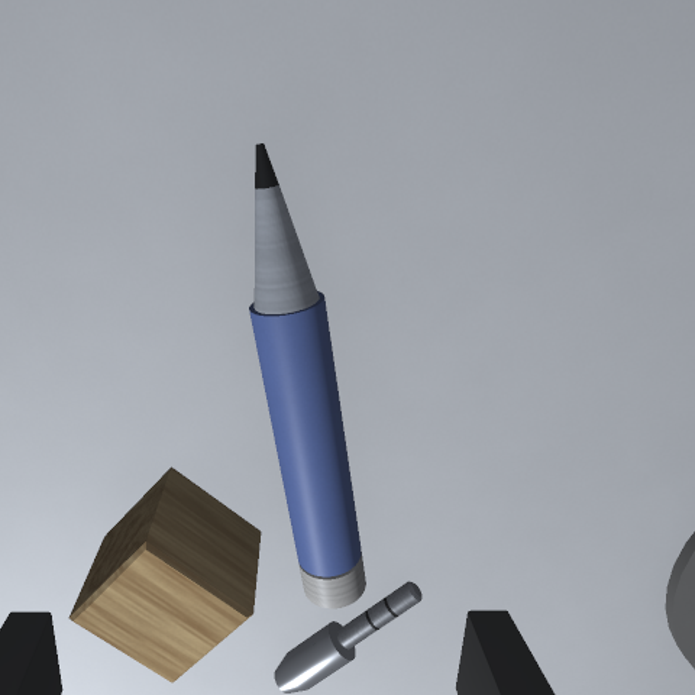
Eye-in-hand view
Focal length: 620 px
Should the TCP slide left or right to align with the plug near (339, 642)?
right
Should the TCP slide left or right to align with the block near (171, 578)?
left
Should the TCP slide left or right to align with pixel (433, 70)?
right
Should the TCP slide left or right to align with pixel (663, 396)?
right
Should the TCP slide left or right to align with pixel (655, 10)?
right
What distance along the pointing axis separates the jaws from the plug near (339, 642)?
0.070 metres
